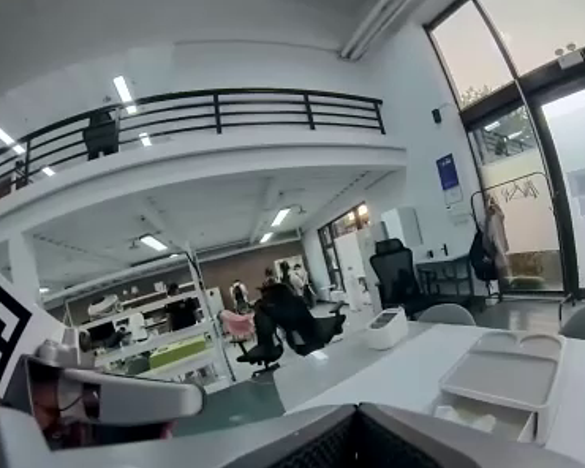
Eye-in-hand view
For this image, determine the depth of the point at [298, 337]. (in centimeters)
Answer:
Estimated at 194.5 centimeters.
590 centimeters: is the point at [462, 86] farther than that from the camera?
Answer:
No
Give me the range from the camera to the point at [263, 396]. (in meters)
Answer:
Looks like 2.063 meters.
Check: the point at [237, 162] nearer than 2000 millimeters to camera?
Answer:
No
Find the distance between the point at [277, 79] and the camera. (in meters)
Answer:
Its depth is about 3.468 meters.
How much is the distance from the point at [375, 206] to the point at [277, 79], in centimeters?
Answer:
It's about 271.7 centimeters.
